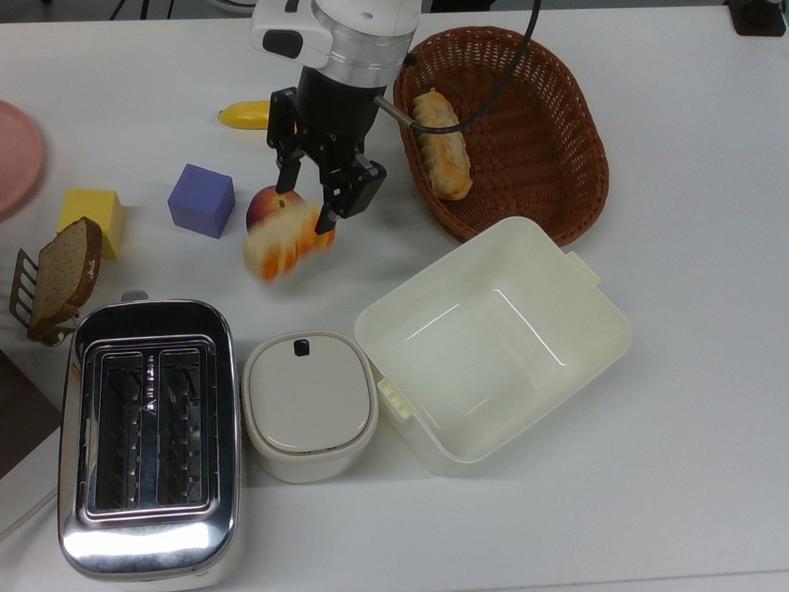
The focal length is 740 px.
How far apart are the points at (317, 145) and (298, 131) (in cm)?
2.8
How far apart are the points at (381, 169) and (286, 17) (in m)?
0.157
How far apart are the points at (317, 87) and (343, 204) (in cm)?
11.6
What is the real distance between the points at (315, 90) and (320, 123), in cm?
3.0
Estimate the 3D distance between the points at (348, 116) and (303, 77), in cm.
5.3
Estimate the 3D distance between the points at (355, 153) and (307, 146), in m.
0.057
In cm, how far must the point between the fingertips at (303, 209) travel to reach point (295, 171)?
4.0
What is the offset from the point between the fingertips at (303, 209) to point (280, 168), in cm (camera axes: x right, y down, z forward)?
-2.3, -4.0, -1.4
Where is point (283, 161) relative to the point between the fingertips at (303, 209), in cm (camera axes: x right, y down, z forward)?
-2.0, -4.6, -2.3
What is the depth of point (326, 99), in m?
0.627
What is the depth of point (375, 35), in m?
0.572
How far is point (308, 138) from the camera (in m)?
0.699
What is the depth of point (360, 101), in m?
0.626
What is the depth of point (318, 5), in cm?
58.3
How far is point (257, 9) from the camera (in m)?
0.605
